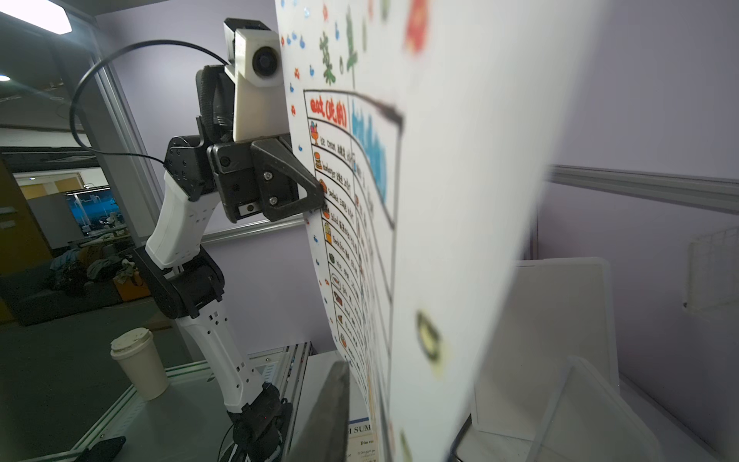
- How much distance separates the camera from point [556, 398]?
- 29 cm
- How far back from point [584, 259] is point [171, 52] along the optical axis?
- 20 cm
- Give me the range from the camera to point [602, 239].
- 55 cm
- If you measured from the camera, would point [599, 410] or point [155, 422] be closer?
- Point [599, 410]
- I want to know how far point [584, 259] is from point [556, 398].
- 24 cm
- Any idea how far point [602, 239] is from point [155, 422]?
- 115 cm
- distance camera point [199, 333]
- 46 cm
